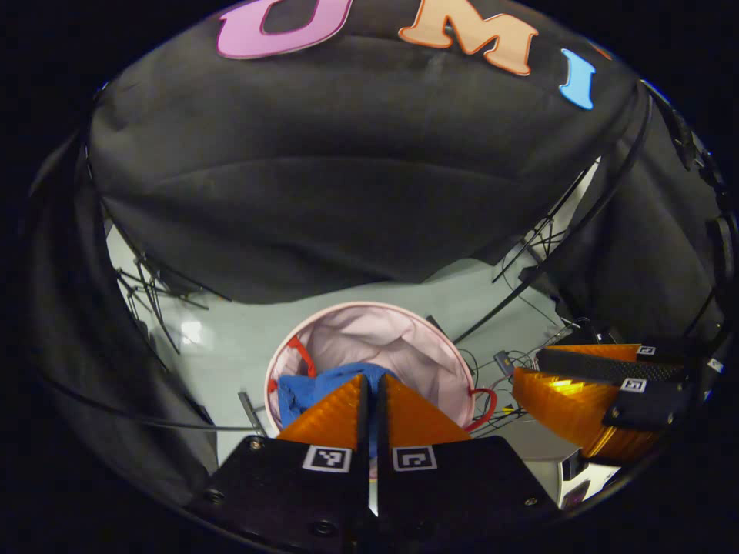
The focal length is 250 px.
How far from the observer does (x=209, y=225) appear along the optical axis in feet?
1.68

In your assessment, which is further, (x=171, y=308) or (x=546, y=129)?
(x=171, y=308)

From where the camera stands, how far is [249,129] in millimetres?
350

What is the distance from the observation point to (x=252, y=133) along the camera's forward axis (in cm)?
35.8

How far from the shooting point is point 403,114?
0.37m

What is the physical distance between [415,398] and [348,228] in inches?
21.31

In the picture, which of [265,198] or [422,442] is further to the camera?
[265,198]

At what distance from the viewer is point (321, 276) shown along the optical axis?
77.4cm

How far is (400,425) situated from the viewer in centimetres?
9.4

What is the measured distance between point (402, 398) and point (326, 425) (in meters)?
0.05

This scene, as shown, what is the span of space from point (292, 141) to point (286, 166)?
0.208ft

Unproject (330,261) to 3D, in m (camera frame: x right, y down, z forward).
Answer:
(-0.114, -0.053, 0.712)

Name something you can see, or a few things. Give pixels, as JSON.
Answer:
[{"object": "garment", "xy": [302, 388]}]

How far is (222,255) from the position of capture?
607mm

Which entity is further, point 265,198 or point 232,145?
point 265,198

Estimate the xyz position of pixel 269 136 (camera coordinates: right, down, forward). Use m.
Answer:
(-0.195, -0.310, 0.375)

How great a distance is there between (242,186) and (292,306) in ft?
1.82

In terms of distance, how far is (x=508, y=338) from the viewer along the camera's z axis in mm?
968
